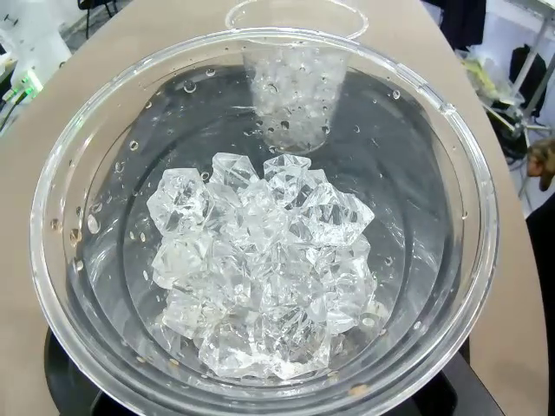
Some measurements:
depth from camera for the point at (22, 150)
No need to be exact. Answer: Roughly 29 cm.
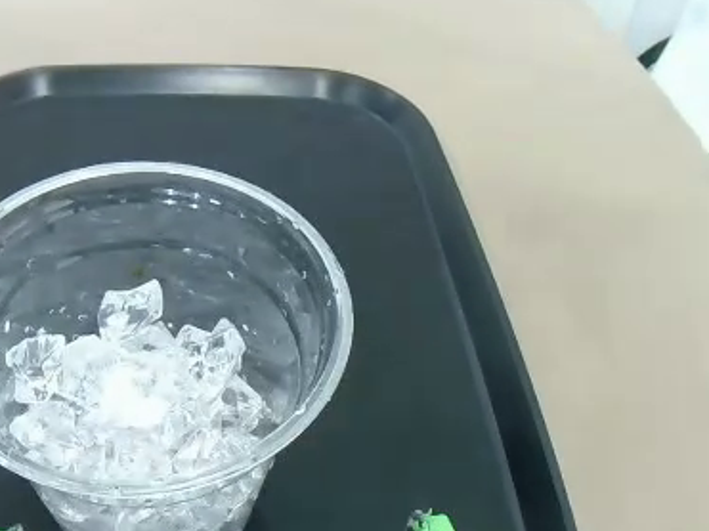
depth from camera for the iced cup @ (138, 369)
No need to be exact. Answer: Roughly 16 cm.
